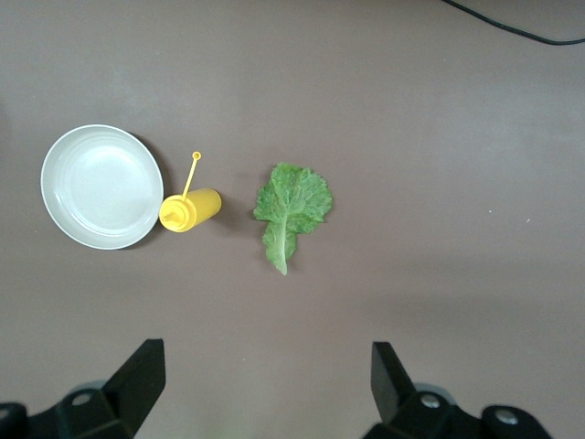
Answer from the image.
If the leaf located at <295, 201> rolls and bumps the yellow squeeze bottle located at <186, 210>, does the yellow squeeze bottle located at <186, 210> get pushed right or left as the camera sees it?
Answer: Left.
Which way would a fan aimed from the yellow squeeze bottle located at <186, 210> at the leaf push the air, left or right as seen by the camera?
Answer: Right.
